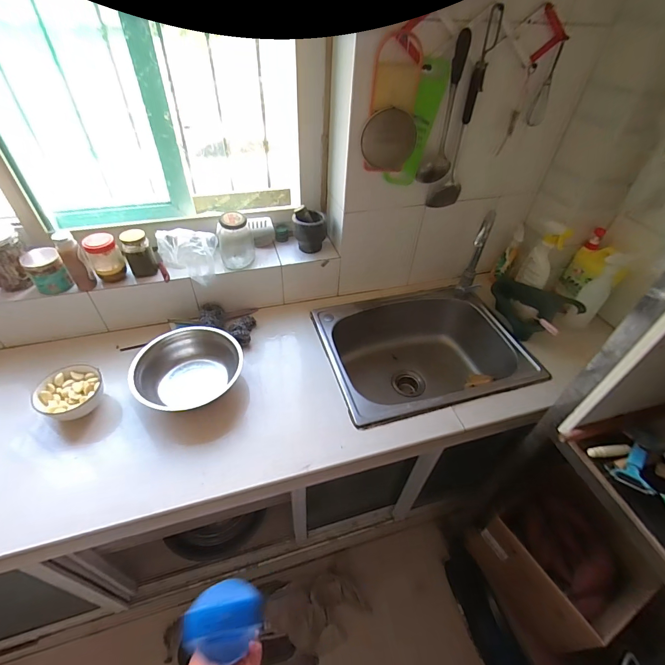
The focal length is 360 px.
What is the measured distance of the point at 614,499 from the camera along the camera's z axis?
2.196ft

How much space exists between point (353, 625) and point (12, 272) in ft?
4.803

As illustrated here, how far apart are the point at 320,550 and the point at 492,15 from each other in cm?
154.6

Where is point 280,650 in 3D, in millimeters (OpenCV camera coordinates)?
(-162, 999, 1120)

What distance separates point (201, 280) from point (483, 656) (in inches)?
57.88

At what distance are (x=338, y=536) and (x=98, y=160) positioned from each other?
56.41 inches

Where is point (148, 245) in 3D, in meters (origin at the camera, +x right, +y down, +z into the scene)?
(-0.489, -0.232, 0.946)

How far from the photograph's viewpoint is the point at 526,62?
0.833m

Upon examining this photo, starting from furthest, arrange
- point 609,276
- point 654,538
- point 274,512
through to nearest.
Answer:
point 274,512
point 609,276
point 654,538

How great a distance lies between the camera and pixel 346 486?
1.284 m

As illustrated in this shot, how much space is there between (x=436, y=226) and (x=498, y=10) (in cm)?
50.0

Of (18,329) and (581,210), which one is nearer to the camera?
(18,329)

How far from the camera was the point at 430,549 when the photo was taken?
145.5 centimetres

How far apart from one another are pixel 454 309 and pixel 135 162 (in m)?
1.114

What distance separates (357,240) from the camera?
1.115 m

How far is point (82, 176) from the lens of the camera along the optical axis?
1.027 m

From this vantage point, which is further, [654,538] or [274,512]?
[274,512]

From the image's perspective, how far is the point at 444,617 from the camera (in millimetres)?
1449

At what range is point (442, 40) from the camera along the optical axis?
2.485 feet

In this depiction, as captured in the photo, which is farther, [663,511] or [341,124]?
[341,124]

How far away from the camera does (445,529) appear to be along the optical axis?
141.6 cm

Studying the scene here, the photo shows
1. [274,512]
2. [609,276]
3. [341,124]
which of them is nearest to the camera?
[341,124]

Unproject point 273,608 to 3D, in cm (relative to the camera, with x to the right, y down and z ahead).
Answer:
(-19.4, 90.3, 116.8)
